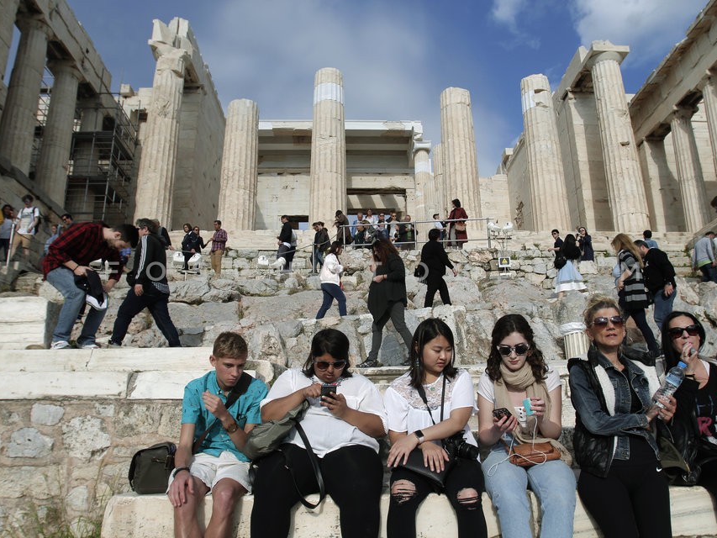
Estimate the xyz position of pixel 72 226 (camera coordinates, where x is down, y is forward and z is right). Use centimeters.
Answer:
(-40, 508, -270)

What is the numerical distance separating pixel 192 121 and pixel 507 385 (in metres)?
20.8

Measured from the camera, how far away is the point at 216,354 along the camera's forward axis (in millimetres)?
3207

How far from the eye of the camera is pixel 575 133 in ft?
70.1

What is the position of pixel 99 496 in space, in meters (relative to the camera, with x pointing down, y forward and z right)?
(1.47, 3.48, -1.68)

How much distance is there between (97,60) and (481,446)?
2347 cm

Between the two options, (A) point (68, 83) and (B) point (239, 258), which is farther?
(A) point (68, 83)

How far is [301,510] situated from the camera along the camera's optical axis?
2.73m

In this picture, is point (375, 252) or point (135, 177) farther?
point (135, 177)

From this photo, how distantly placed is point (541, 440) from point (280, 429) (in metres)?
1.43

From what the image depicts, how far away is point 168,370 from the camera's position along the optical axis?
3.97 meters

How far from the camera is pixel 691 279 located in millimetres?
12107

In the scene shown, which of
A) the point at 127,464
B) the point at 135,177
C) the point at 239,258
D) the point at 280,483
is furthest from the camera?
the point at 135,177

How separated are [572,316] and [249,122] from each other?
1512cm

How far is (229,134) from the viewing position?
1925 cm

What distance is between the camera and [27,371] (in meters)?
4.06

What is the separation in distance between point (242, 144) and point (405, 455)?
17.8 metres

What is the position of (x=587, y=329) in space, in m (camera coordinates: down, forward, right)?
(0.38, 3.27, 1.43)

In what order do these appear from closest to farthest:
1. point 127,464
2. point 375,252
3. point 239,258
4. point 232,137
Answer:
point 127,464, point 375,252, point 239,258, point 232,137

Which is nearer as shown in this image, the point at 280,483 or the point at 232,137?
the point at 280,483

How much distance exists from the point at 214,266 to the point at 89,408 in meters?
9.80

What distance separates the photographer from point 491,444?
2.98m

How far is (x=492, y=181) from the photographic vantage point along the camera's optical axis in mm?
27719
